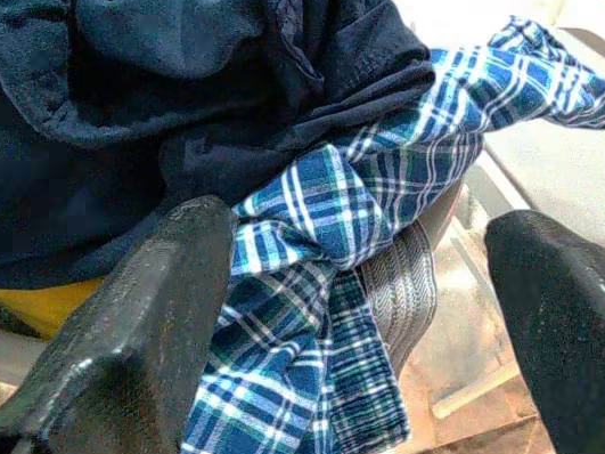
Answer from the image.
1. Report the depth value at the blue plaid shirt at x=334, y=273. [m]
0.154m
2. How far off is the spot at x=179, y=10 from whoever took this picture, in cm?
13.4cm
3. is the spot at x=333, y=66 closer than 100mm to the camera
No
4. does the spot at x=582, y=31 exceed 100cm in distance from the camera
No
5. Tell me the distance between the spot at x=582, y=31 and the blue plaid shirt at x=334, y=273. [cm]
71.5cm
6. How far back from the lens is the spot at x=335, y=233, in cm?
14.0cm
